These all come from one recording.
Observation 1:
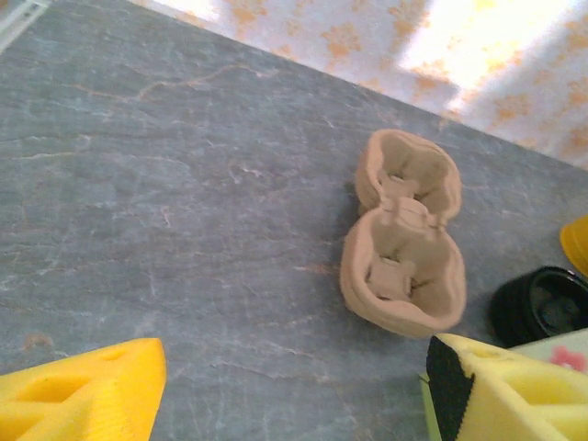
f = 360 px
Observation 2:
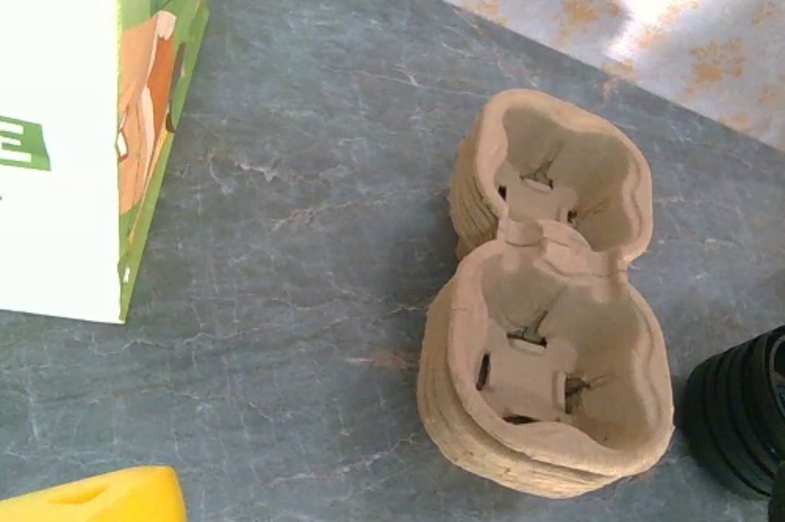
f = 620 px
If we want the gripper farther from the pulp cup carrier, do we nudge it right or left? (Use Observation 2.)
left
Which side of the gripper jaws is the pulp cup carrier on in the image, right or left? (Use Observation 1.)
right
